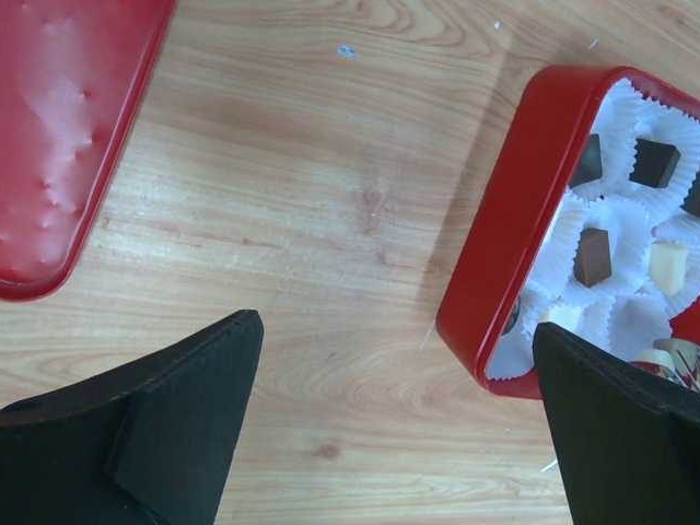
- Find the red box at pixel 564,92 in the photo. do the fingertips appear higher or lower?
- lower
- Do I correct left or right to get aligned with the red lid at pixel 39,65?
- left
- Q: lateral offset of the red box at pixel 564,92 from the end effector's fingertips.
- 3.2 inches to the right
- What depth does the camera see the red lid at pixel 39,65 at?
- roughly 7.5 inches
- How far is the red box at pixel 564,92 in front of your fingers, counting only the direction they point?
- roughly 5.4 inches
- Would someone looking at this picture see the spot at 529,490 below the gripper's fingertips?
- yes
